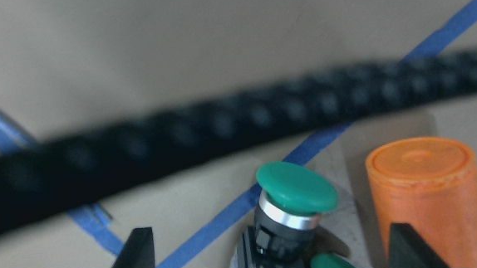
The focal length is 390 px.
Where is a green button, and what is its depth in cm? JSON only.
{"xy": [297, 190], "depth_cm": 17.0}
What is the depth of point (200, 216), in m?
0.200
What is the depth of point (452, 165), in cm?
17.0
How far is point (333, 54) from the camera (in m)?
0.186
